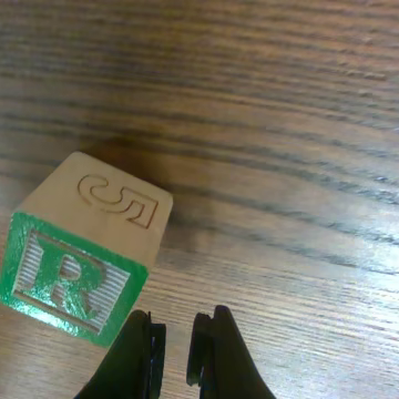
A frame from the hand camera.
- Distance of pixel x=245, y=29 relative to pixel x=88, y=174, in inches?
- My estimate is 1.9 in.
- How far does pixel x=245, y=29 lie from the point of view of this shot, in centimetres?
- 7.6 cm from the camera.
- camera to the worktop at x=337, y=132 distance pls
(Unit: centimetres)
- Depth: 8.6 cm.
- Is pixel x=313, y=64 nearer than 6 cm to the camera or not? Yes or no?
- no
